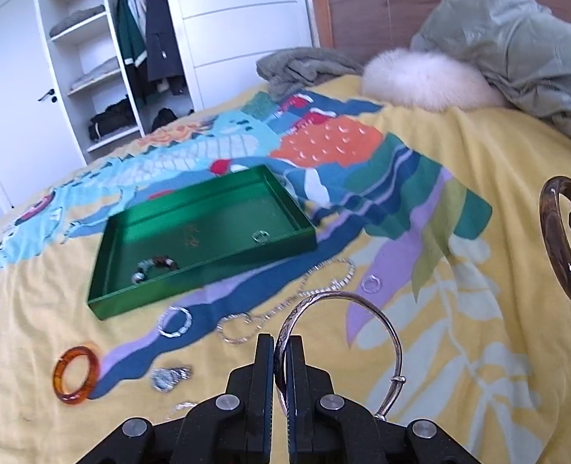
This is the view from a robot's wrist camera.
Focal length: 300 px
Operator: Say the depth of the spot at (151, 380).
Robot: 24.9 centimetres
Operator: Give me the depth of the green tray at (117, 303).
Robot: 31.5 centimetres
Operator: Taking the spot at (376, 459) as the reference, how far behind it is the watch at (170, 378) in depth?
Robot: 20.1 centimetres
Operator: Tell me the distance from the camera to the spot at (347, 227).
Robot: 38.2 centimetres
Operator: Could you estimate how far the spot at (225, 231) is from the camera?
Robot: 42.9 centimetres
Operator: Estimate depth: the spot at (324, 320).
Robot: 28.6 centimetres
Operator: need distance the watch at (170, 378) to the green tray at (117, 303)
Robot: 12.7 centimetres
